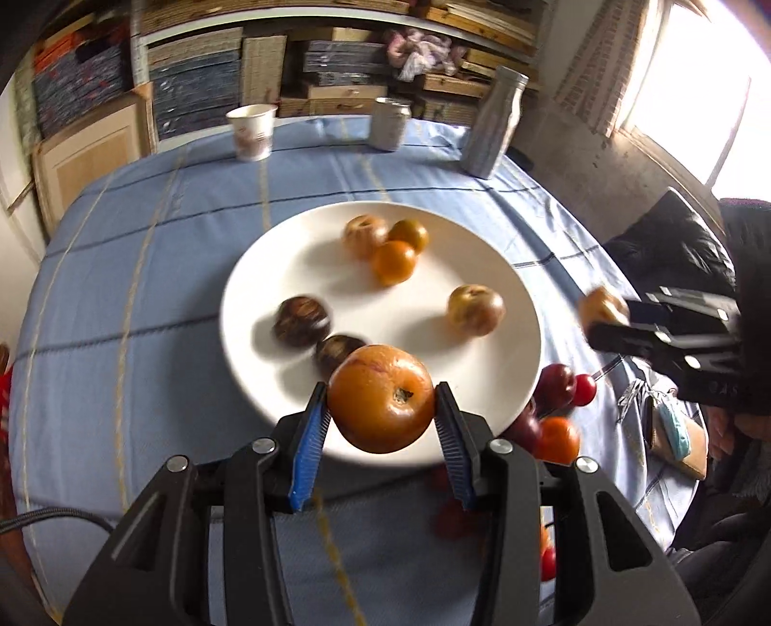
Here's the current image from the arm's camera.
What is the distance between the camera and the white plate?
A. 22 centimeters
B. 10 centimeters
A. 22 centimeters
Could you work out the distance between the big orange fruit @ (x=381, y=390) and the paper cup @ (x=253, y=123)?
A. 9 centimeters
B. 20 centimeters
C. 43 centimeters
C. 43 centimeters
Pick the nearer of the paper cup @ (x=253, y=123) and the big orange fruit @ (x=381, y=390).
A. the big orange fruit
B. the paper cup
A. the big orange fruit
